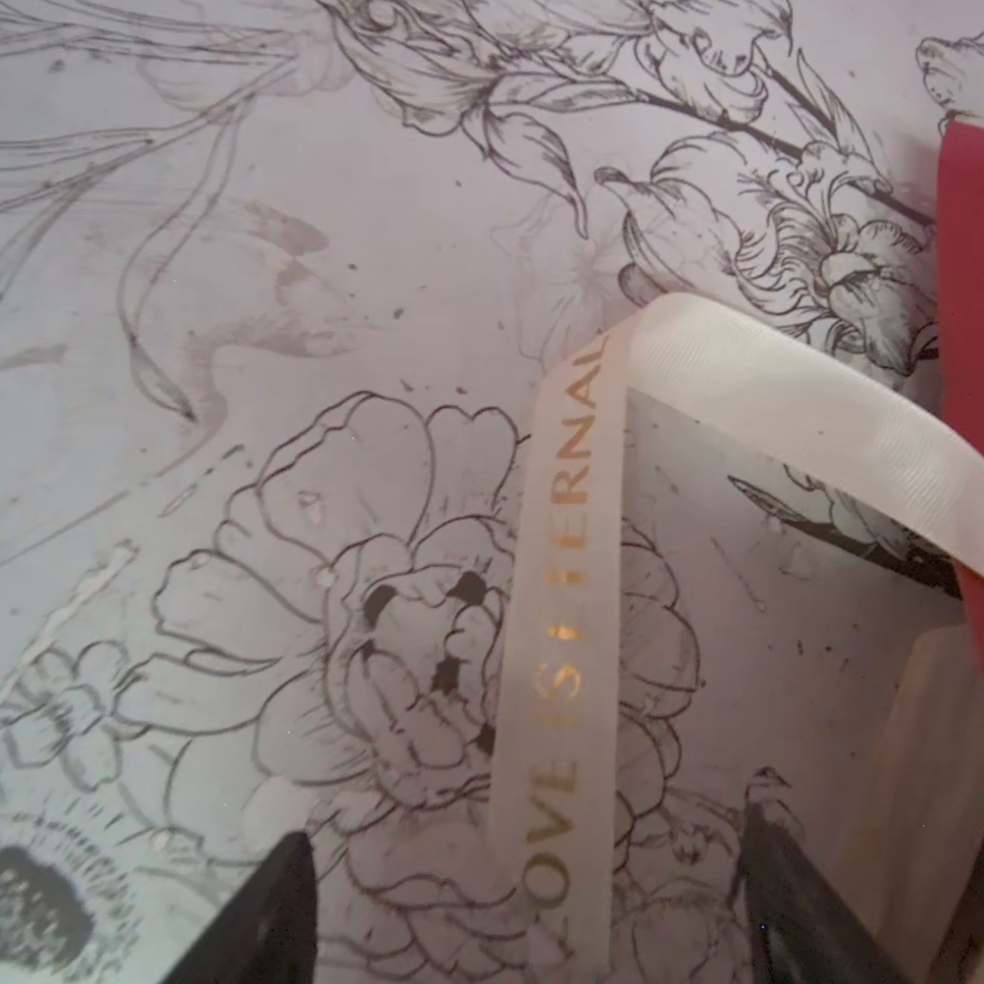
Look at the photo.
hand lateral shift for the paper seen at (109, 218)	Left 92mm.
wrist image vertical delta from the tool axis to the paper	Up 66mm.
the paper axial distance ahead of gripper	102mm.
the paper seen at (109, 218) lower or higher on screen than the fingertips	Higher.
